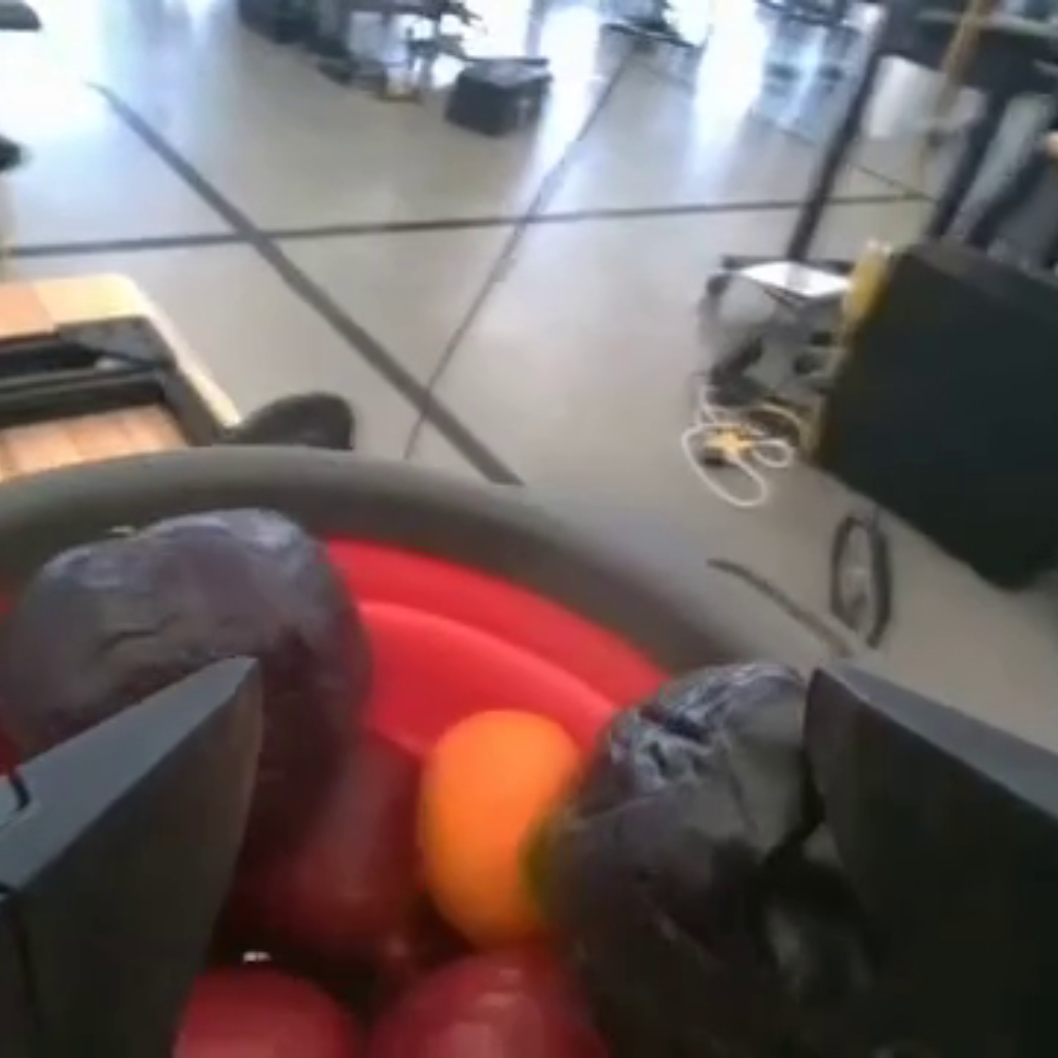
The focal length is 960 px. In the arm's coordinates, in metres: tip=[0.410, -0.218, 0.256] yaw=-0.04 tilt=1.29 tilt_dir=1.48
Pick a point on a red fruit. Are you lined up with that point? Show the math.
Red fruit: pixel (492, 1009)
Where the gripper would land if lowered vertically: (458, 977)
Gap right in the image ≈ 0.004 m
Gap up in the image ≈ -0.006 m
Image right, in the arm's axes = (cos(yaw), sin(yaw)) = (cos(-0.04), sin(-0.04)) = (0.999, -0.040)
Image up, in the arm's axes = (-sin(yaw), cos(yaw)) = (0.040, 0.999)
Move = gap right × image right + gap up × image up = 0.004 × (0.999, -0.040) + (-0.006) × (0.040, 0.999) = (0.004, -0.006) m
Goal = tip + move = (0.410, -0.218) + (0.004, -0.006) = (0.414, -0.224) m
Length of the move = √(0.004² + (-0.006)²) = 0.007 m
Lined up (within 0.02 m)? 0.007 < 0.02, so yes
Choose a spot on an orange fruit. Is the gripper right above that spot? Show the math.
Orange fruit: pixel (506, 759)
Where the gripper would land if lowered vertically: (458, 977)
Gap right in the image ≈ 0.005 m
Gap up in the image ≈ 0.031 m
Image right, in the arm's axes = (cos(yaw), sin(yaw)) = (cos(-0.04), sin(-0.04)) = (0.999, -0.040)
Image up, in the arm's axes = (-sin(yaw), cos(yaw)) = (0.040, 0.999)
Move = gap right × image right + gap up × image up = 0.005 × (0.999, -0.040) + 0.031 × (0.040, 0.999) = (0.006, 0.031) m
Goal = tip + move = (0.410, -0.218) + (0.006, 0.031) = (0.416, -0.187) m
Length of the move = √(0.006² + 0.031²) = 0.032 m
Lined up (within 0.02 m)? 0.032 ≥ 0.02, so no
